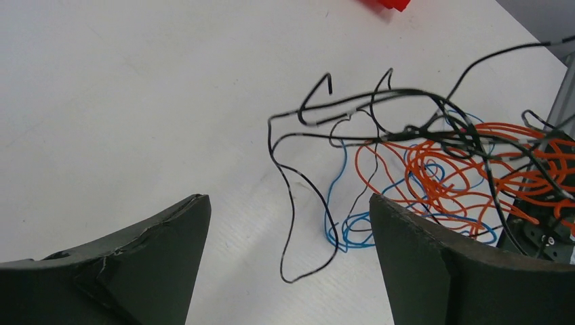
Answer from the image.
> Given 130 millimetres, is the spot at (119, 138) nearer the camera than that? Write 1 for yes and 0 for no.
0
> Depth-wise, the spot at (413, 74) or the spot at (213, 37): which comes first?
The spot at (213, 37).
> What depth does the camera see the spot at (128, 93) at? Use mm. Spell it out.
Two hundred seventy-five millimetres.
> How far apart are the spot at (82, 163) and the spot at (128, 93) in real space, point to point? Use mm. Spell it out.
Seventy-five millimetres.
> Is the spot at (82, 163) or is the spot at (419, 210) the farther one from the camera?
The spot at (419, 210).
